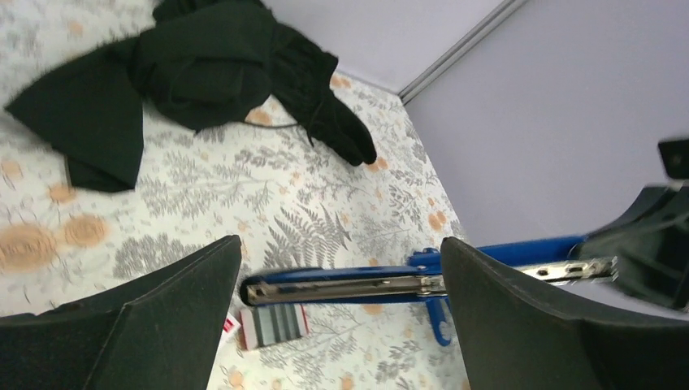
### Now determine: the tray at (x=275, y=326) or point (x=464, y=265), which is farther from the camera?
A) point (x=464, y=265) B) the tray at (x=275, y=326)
B

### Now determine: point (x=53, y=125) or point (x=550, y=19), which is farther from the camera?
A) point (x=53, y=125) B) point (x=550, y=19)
B

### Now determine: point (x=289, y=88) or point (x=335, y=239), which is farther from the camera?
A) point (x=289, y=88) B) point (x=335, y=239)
A

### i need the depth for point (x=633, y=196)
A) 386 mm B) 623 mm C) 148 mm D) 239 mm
B

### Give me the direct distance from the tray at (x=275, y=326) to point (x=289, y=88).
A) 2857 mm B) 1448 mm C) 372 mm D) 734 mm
C

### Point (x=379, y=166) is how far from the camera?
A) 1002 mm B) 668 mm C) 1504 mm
B

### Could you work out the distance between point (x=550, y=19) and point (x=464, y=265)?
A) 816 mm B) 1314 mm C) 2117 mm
A

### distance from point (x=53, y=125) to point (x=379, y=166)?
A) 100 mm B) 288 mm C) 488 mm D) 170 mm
C

